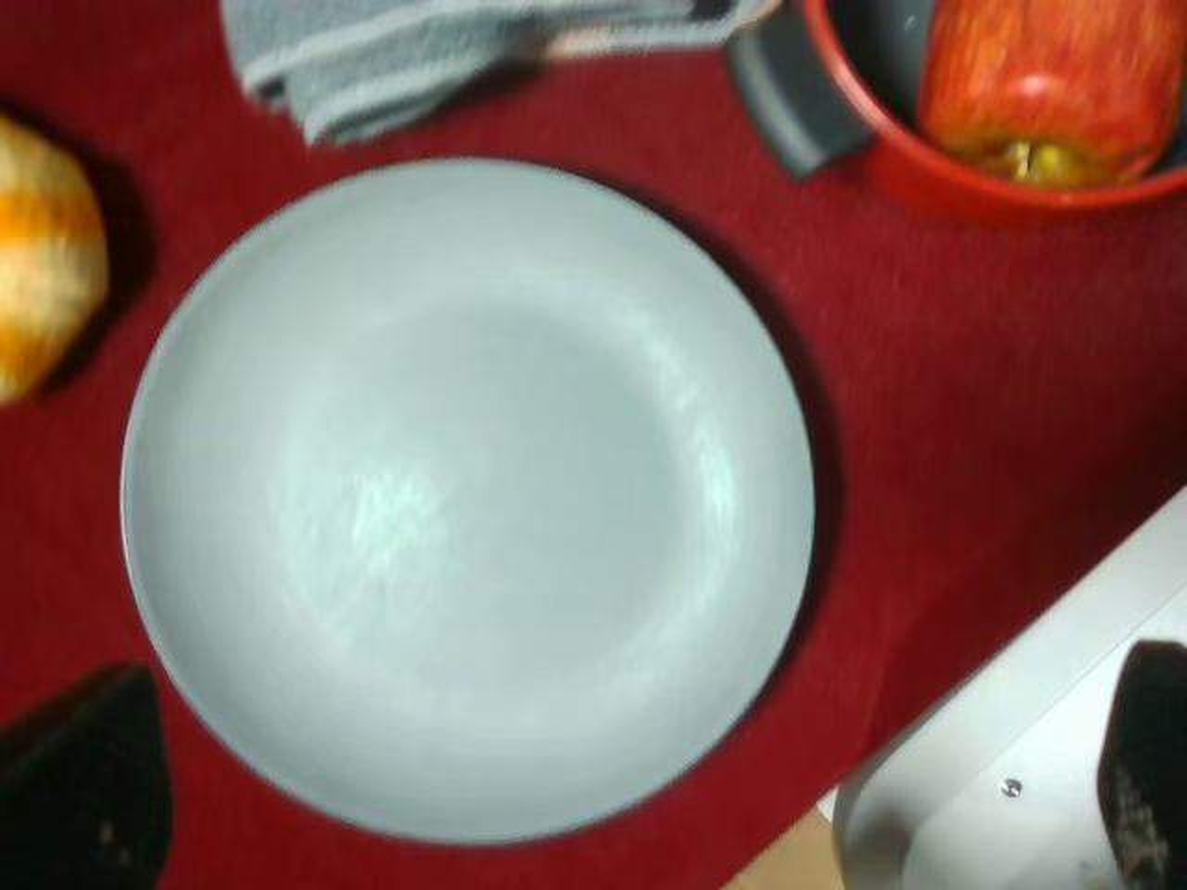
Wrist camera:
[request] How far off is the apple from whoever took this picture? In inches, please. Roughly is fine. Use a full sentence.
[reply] The image puts the apple at a depth of 11 in.
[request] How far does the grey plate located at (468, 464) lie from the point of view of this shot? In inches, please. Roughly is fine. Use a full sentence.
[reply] The grey plate located at (468, 464) lies at roughly 15 in from the camera.
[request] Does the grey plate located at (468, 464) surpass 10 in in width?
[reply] No
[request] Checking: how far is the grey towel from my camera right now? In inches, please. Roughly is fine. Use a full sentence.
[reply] The grey towel appears at a camera distance of 13 in.
